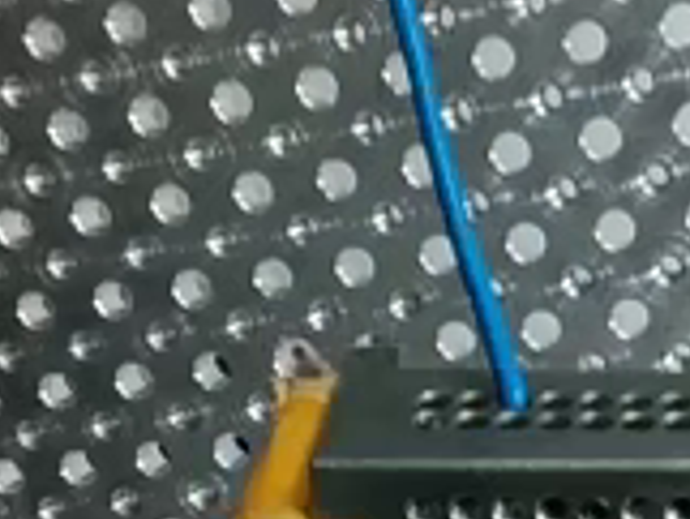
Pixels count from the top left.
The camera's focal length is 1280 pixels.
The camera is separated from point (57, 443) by 0.330 m.
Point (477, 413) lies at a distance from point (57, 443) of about 0.225 m.
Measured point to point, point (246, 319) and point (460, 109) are 0.073 m apart.
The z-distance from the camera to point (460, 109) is 0.283 m.
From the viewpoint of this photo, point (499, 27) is 0.275 m away.
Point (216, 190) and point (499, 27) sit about 0.076 m from each other.
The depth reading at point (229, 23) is 0.294 m.
